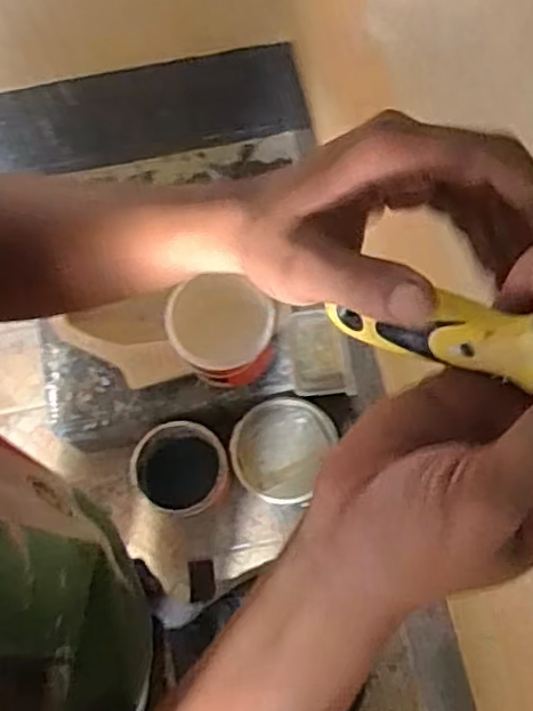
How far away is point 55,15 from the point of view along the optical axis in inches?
49.90

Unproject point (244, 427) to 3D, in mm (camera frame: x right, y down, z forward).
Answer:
(-45, 150, 1542)

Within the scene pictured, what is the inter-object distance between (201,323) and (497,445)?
113.6cm

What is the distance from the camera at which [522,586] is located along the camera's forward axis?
2.395ft

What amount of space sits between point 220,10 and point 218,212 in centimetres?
109.5

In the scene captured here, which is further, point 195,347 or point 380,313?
point 195,347

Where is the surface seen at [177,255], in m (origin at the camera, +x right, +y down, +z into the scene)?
(-0.046, -0.052, 0.378)

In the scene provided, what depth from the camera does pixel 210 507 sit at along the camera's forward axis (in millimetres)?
1491

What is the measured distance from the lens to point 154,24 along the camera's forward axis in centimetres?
132.4

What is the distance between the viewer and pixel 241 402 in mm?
1545

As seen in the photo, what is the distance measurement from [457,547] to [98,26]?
4.224 feet

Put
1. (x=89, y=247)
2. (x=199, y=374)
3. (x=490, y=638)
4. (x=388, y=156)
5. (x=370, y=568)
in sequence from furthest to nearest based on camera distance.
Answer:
(x=199, y=374)
(x=490, y=638)
(x=89, y=247)
(x=388, y=156)
(x=370, y=568)

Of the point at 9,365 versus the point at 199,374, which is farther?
the point at 9,365

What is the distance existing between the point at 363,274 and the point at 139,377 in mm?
1298

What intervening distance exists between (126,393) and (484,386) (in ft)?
4.330

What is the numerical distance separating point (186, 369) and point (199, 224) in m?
1.176

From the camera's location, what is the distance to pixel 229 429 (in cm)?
154.9

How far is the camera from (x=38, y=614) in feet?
1.216

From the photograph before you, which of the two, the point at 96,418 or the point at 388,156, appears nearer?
the point at 388,156

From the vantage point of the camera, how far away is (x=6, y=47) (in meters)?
1.323

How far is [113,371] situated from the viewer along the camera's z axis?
1.553 meters

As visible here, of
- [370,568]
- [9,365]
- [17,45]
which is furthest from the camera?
[9,365]

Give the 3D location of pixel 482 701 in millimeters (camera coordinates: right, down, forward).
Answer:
(298, 477, 1014)
